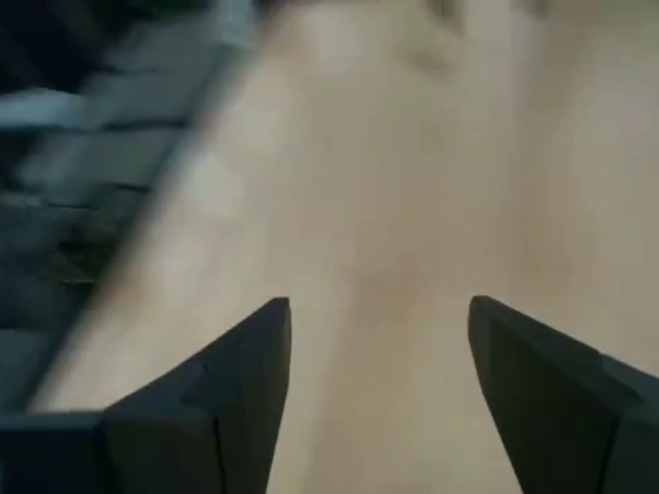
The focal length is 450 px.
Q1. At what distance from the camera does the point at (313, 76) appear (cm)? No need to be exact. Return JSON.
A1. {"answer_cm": 40}

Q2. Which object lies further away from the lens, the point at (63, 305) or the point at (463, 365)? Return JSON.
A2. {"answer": "point at (63, 305)"}

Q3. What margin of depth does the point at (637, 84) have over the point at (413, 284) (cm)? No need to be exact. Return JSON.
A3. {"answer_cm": 5}

